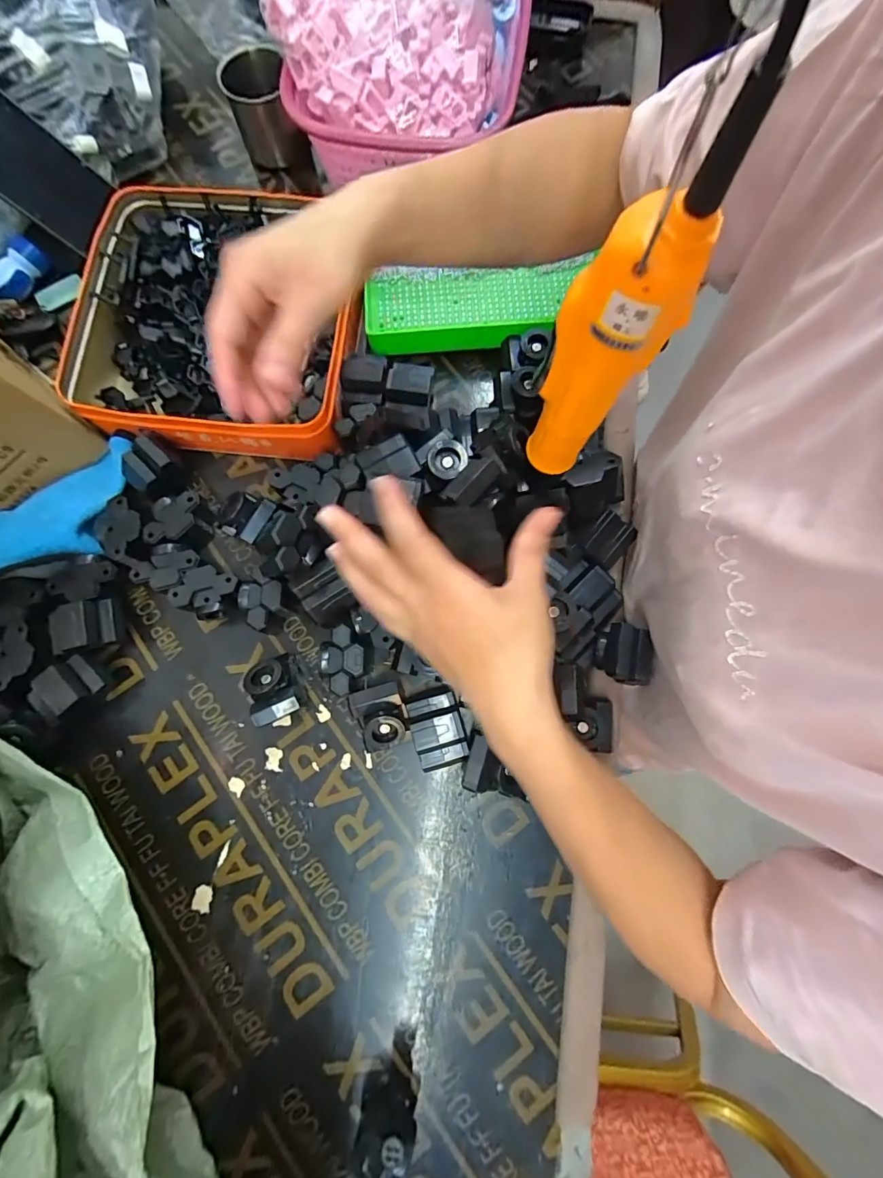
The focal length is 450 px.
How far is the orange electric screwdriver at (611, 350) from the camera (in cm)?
21.6
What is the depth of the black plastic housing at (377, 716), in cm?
36.7
